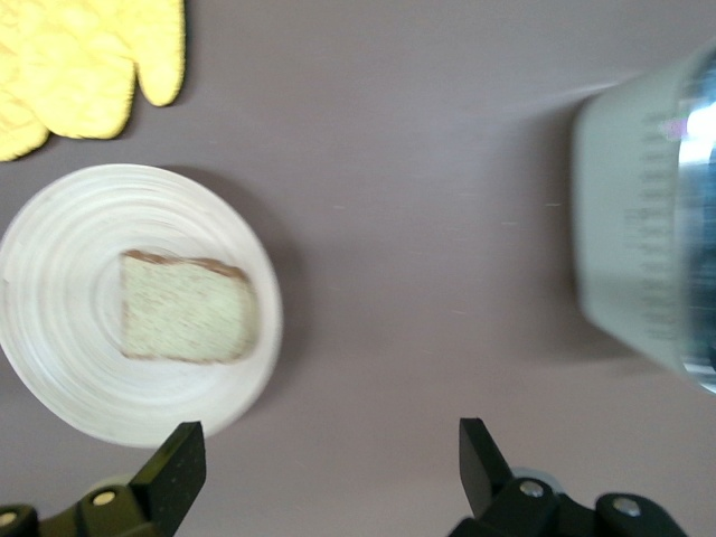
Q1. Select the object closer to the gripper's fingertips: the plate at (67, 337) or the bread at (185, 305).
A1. bread

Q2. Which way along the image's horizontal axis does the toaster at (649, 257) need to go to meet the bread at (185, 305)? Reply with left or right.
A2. left

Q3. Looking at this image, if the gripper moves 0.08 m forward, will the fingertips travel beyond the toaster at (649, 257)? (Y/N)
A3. N

